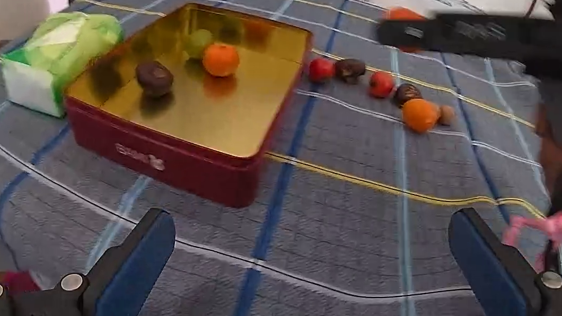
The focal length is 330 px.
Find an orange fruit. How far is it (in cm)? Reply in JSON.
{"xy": [221, 61], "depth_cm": 33.6}
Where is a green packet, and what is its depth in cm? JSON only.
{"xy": [38, 70], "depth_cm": 21.7}
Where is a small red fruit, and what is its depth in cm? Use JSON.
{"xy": [380, 80], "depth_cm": 38.1}
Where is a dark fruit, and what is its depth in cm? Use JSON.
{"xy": [154, 78], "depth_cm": 28.8}
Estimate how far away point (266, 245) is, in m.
0.210
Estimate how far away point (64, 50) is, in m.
0.238
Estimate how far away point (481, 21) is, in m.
0.137
